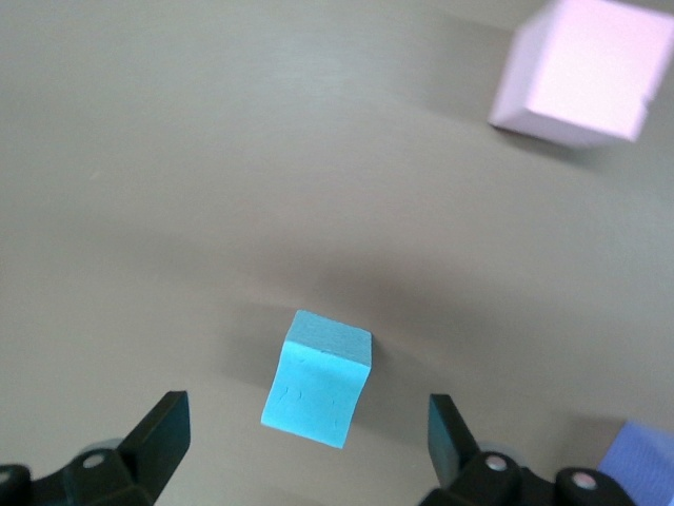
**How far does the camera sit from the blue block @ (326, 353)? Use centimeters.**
26.0 centimeters.

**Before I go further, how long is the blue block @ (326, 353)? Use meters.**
0.082 meters.

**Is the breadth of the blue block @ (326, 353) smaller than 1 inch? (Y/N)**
N.

